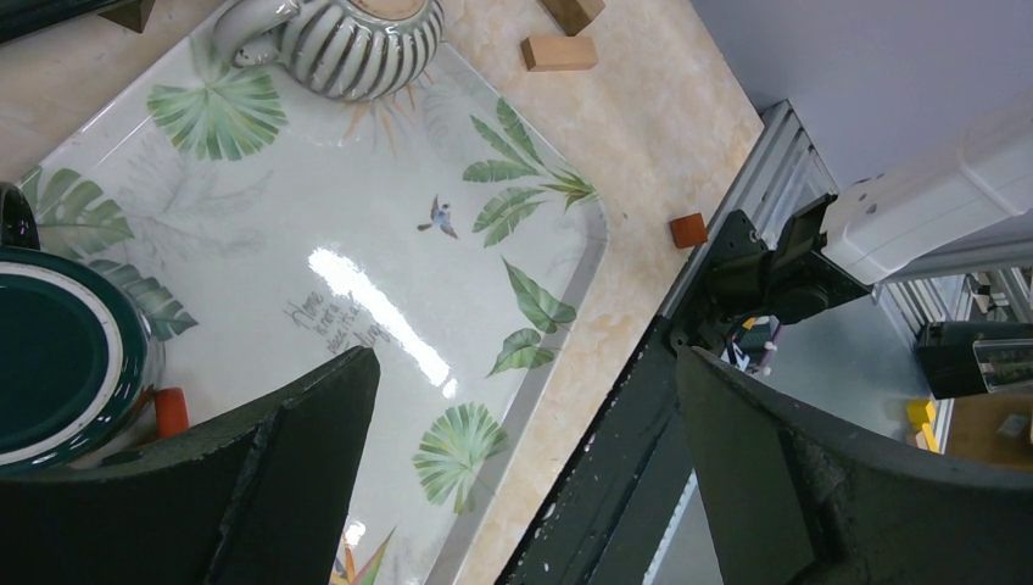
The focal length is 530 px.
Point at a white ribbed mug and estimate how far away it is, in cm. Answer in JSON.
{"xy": [353, 45], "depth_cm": 28.5}
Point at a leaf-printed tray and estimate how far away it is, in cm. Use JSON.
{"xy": [310, 226], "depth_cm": 32.2}
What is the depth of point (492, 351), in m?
0.383
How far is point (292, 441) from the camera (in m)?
0.096
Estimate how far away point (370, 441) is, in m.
0.325
